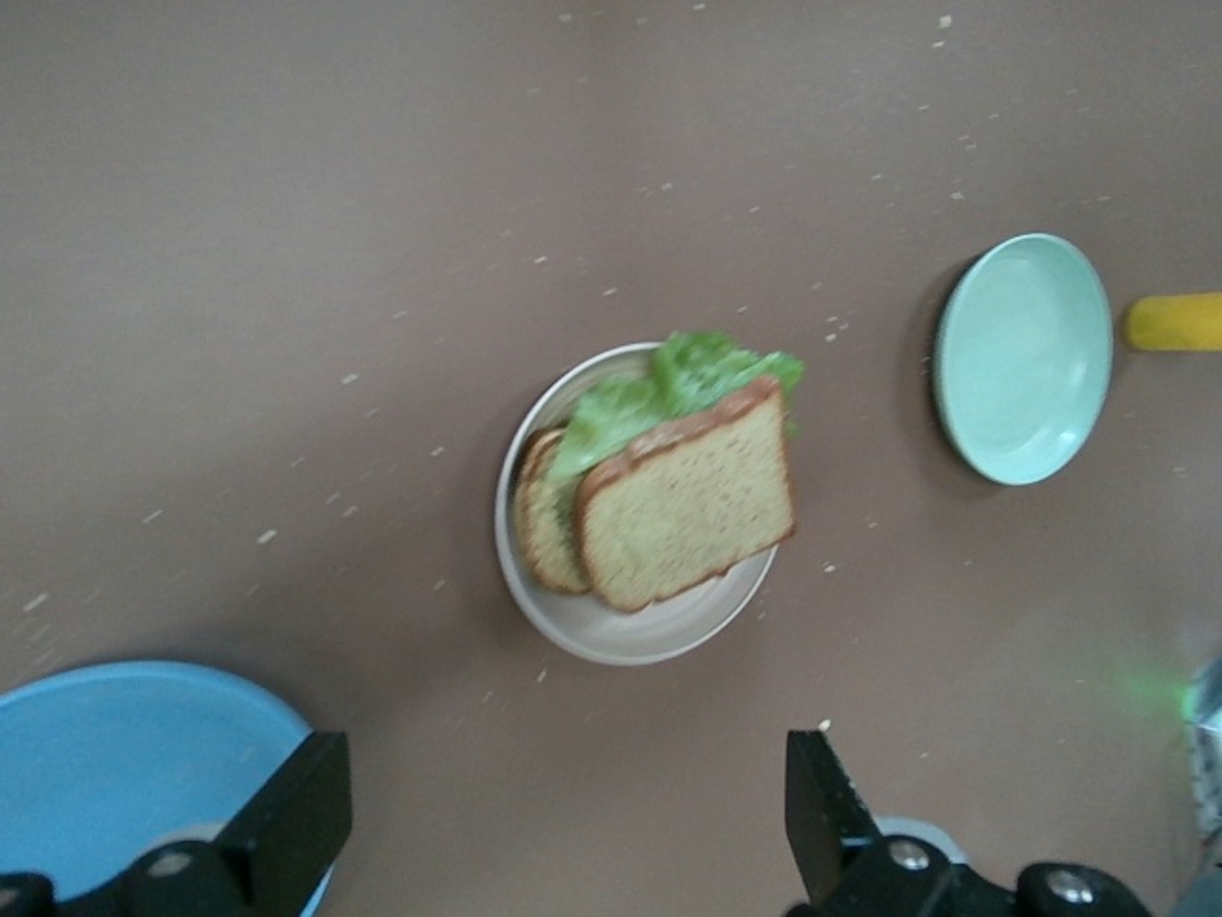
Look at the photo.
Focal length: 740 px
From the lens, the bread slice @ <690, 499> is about 17.2 in away.
